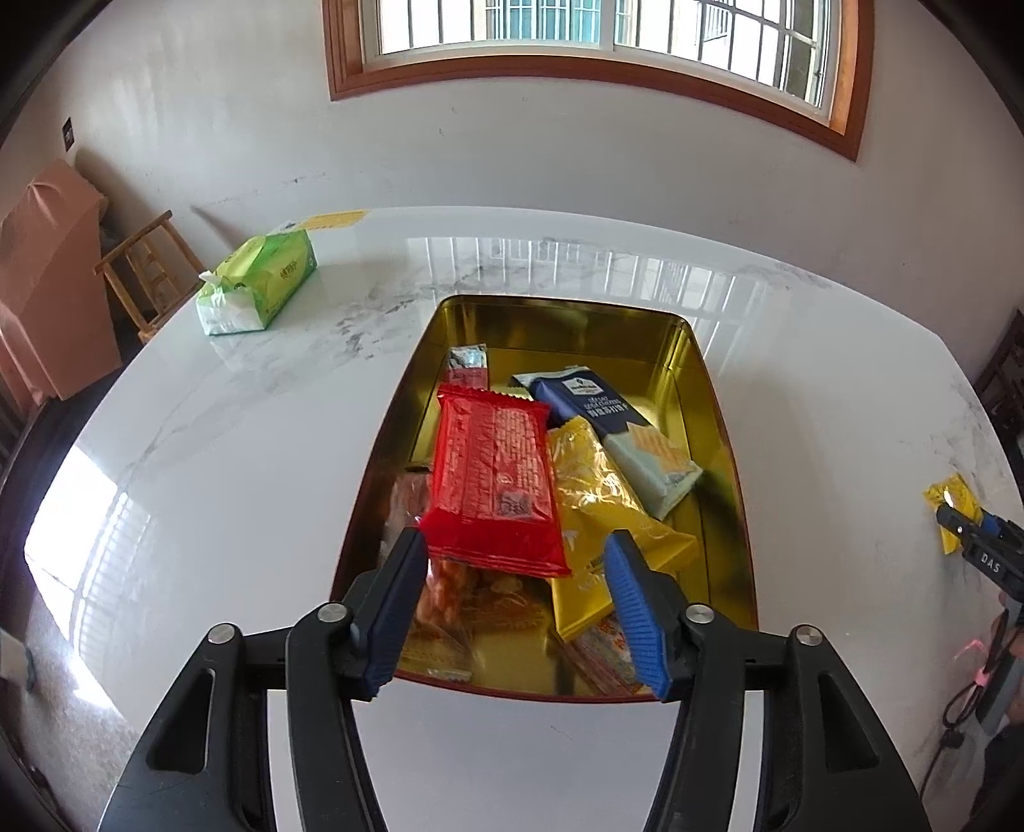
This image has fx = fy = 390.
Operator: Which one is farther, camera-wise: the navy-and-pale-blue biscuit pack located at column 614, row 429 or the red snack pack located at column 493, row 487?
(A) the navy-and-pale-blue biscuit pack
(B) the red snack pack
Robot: A
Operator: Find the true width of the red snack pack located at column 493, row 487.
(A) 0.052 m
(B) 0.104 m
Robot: A
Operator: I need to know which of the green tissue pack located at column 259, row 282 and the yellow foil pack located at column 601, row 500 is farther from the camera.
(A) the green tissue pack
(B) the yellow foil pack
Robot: A
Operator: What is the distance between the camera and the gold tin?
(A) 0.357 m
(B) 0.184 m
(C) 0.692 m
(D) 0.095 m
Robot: B
